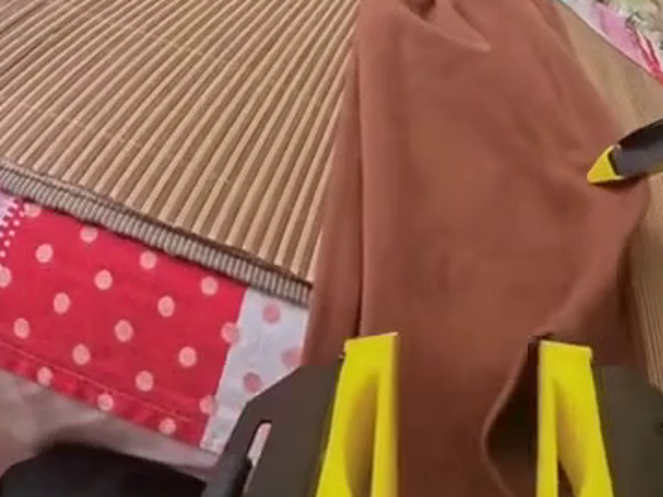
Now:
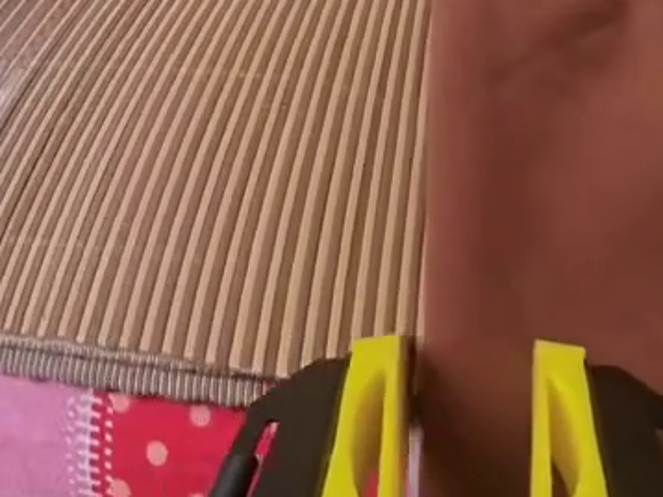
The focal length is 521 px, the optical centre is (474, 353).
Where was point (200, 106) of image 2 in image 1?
[156, 59]
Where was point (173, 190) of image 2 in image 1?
[120, 99]
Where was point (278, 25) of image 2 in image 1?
[226, 30]
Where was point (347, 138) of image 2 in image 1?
[254, 105]
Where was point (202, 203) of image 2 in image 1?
[139, 111]
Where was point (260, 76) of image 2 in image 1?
[203, 55]
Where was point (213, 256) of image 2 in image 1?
[136, 142]
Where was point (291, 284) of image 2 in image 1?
[186, 172]
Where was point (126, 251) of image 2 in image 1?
[74, 122]
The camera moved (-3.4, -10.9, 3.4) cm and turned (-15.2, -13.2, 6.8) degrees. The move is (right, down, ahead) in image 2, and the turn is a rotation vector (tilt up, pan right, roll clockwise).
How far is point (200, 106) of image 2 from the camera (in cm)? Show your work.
In image 1: (156, 59)
Lens distortion: too large to triangulate
Estimated depth ≈ 20.3 cm
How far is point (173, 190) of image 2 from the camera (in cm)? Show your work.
In image 1: (120, 99)
Lens distortion: too large to triangulate
Estimated depth ≈ 18.8 cm
